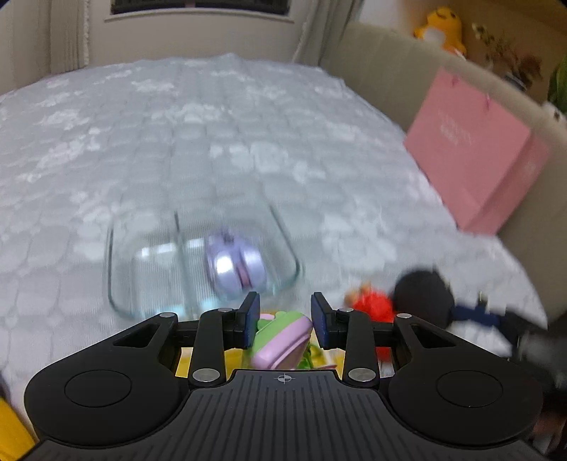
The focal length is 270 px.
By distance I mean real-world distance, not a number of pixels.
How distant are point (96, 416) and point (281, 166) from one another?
1.495 ft

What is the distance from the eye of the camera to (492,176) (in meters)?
0.376

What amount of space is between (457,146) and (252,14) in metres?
1.872

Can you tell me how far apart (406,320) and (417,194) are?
1.612 ft

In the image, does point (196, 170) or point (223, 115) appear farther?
point (223, 115)

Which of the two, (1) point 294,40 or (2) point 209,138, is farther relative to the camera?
(1) point 294,40

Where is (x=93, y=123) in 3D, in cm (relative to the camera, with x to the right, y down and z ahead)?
(-44.8, -25.8, 46.3)

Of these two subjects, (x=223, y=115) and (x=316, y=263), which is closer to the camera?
(x=316, y=263)

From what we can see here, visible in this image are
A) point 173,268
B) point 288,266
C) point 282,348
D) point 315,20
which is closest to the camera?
point 282,348

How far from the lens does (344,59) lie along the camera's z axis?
107.1 centimetres

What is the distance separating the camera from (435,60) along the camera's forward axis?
24.80 inches

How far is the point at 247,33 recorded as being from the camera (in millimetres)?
1571

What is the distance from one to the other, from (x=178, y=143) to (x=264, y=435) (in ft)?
1.659

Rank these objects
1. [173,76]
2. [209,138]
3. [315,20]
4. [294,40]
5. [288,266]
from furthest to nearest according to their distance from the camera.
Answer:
[294,40] > [315,20] > [173,76] > [209,138] > [288,266]

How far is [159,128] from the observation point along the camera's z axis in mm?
483

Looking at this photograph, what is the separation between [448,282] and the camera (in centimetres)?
35.8

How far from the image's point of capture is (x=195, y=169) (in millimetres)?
412

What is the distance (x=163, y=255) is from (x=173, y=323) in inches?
9.18

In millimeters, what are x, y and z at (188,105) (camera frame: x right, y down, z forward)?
(-240, -323, 581)

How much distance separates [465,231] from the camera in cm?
45.7

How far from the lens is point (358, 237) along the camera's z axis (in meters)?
0.380

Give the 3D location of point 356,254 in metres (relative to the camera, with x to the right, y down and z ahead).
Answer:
(0.100, 0.028, 0.357)

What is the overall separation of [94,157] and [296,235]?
0.397m
